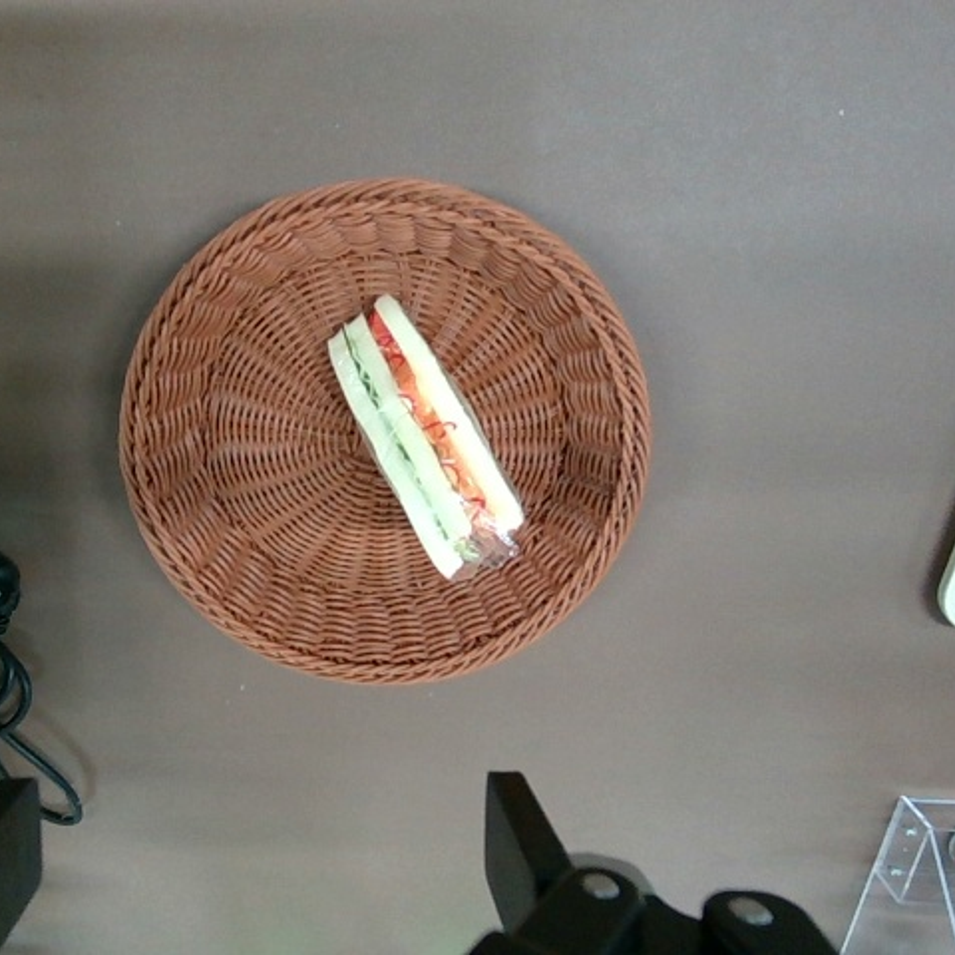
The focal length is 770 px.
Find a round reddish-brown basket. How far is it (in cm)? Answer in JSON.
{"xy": [227, 500], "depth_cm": 48.2}
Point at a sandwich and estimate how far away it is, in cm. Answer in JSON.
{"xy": [424, 436], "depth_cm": 38.0}
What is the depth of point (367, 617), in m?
0.499
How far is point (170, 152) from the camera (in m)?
0.421
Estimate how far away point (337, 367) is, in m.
0.416
